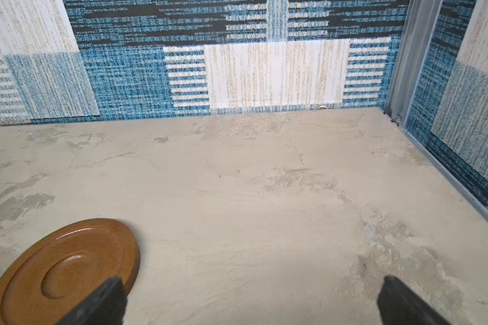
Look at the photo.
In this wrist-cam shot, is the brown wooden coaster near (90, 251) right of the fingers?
No.
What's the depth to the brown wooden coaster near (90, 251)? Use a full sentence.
The camera's distance to the brown wooden coaster near (90, 251) comes out to 241 millimetres.
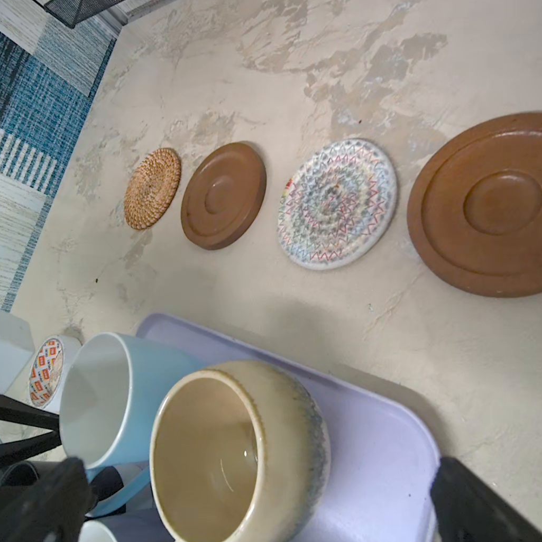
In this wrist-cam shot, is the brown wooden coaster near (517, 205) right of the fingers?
Yes.
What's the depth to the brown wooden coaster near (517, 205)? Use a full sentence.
The camera's distance to the brown wooden coaster near (517, 205) comes out to 216 millimetres.
